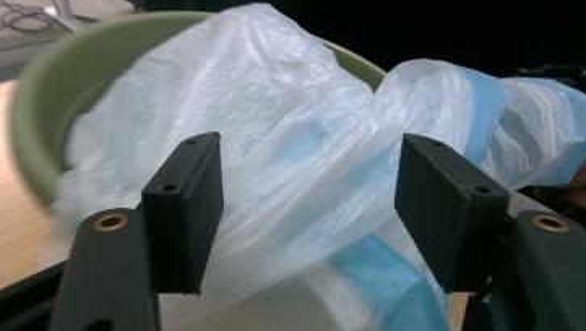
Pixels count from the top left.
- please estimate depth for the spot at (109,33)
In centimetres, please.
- 20.3 centimetres.
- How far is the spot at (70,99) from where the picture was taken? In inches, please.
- 7.2 inches.
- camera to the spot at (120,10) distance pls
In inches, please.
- 82.1 inches.
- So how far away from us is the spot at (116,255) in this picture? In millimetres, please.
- 62 millimetres.
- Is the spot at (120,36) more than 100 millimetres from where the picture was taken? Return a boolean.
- True
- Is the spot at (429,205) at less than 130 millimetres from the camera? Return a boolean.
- True
